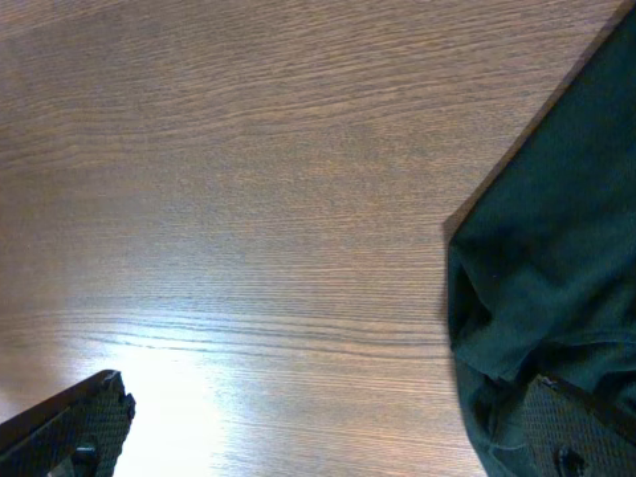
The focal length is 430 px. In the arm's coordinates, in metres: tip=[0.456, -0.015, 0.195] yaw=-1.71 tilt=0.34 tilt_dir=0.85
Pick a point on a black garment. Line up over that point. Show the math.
Black garment: at (602, 259)
Spot straight below the gripper: (414, 220)
Gap right in the picture ≈ 0.109 m
Gap up in the picture ≈ -0.014 m
Picture right, in the arm's axes = (cos(yaw), sin(yaw)) = (cos(-1.71), sin(-1.71)) = (-0.139, -0.990)
Picture up, in the arm's axes = (-sin(yaw), cos(yaw)) = (0.990, -0.139)
Move = gap right × picture right + gap up × picture up = 0.109 × (-0.139, -0.990) + (-0.014) × (0.990, -0.139) = (-0.029, -0.106) m
Target = tip + move = (0.456, -0.015) + (-0.029, -0.106) = (0.427, -0.121) m
Length of the move = √((-0.029)² + (-0.106)²) = 0.110 m
Lined up already (within 0.02 m)? 0.110 ≥ 0.02, so no
